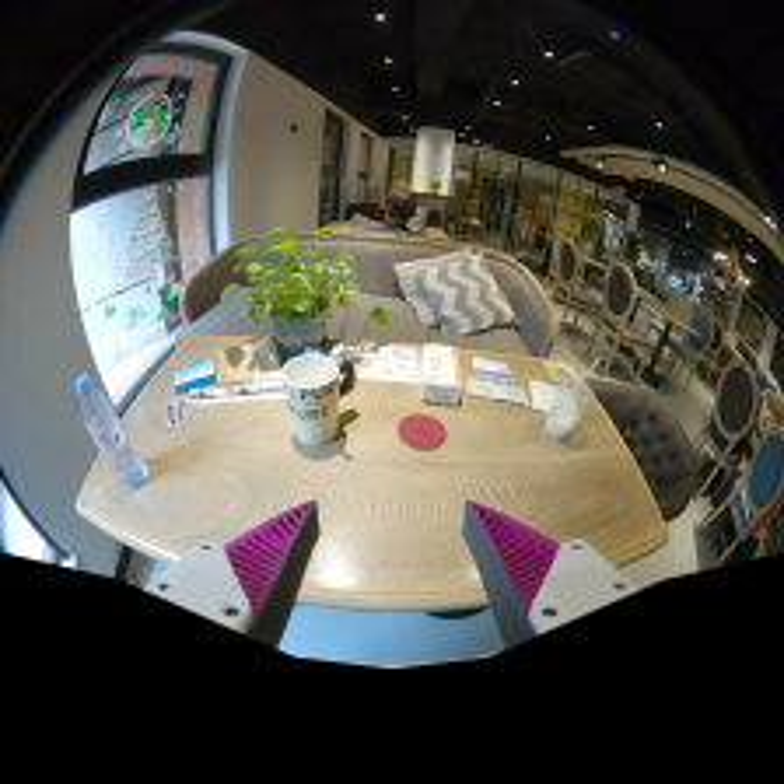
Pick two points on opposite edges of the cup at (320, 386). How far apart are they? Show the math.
Real size ≈ 14.4 cm
Endpoints: (320, 355), (320, 442)
Size in the image = 442 - 355 = 87 px
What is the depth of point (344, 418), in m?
0.566
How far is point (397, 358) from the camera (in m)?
0.748
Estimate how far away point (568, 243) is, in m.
2.383
